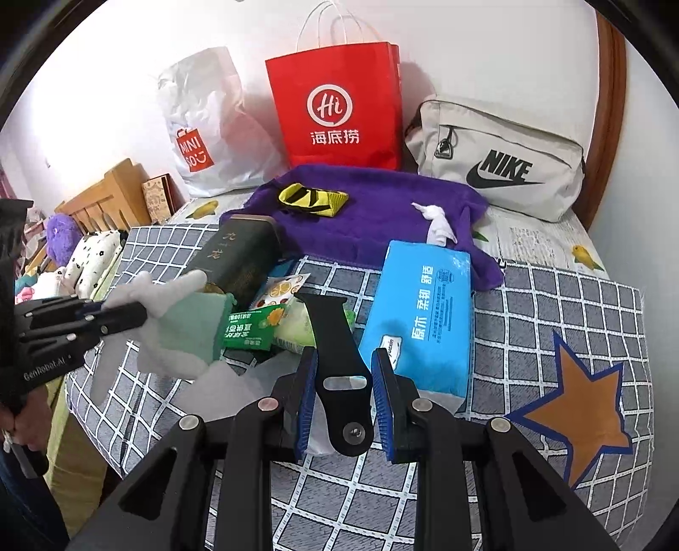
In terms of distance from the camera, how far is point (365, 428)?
99 millimetres

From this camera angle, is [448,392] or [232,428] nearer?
[232,428]

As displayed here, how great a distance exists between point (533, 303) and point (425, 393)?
0.198 m

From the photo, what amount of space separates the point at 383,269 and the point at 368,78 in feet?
1.122

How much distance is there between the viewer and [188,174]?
473 millimetres

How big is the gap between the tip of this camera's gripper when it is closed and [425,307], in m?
0.104

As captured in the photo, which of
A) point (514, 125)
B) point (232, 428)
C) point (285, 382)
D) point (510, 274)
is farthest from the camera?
point (514, 125)

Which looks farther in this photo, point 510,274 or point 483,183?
point 483,183

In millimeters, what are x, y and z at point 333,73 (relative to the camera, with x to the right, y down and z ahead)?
(-19, -366, 334)

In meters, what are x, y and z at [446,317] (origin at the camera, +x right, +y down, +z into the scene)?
(0.082, 0.023, 0.199)

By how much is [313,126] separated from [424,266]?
36.7 centimetres

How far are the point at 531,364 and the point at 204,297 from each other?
31.5 centimetres

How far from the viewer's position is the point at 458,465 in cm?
4.9

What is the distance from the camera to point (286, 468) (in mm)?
182

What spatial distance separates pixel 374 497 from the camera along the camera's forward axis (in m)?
0.159

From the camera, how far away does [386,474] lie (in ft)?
0.565

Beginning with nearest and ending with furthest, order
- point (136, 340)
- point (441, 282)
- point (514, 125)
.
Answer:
point (136, 340), point (441, 282), point (514, 125)

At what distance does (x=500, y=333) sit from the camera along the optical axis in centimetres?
24.1

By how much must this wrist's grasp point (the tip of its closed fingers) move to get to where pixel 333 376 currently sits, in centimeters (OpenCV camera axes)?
(-0.6, 0.2, -1.9)

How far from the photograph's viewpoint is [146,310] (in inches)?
6.05

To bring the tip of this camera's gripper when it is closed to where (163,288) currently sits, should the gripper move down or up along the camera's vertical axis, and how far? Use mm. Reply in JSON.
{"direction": "up", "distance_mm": 36}

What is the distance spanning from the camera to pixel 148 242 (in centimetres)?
43.1

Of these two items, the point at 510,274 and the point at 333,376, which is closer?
the point at 333,376

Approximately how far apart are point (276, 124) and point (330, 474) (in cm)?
66.5

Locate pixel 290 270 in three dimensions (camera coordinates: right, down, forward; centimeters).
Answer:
(-7.0, -2.4, 33.4)

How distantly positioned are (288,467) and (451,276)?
0.735 feet

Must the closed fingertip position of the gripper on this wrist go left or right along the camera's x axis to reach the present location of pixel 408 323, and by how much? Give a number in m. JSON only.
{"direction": "right", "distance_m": 0.049}
